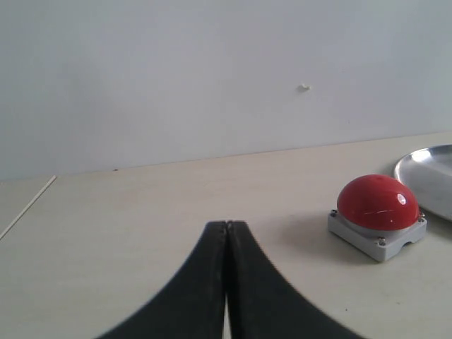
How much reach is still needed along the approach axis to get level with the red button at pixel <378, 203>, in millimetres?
Around 254 millimetres to go.
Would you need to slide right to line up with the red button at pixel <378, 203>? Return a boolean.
true
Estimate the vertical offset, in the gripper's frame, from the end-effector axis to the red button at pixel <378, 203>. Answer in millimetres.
Move 121 millimetres down.
